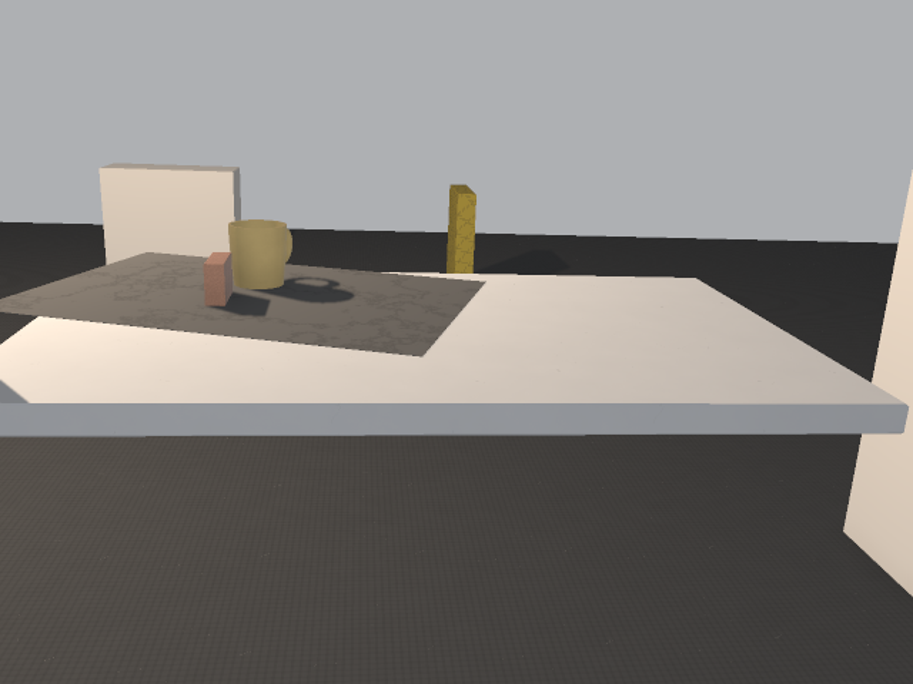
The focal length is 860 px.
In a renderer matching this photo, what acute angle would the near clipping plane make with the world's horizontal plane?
Approx. 73 degrees
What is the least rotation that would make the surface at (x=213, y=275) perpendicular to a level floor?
Approx. 0 degrees
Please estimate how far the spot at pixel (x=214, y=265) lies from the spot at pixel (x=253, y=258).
Approx. 91 millimeters
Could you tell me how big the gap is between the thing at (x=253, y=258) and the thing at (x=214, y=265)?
Approx. 19 millimeters
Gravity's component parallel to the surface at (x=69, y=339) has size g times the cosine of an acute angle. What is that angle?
Approx. 90 degrees
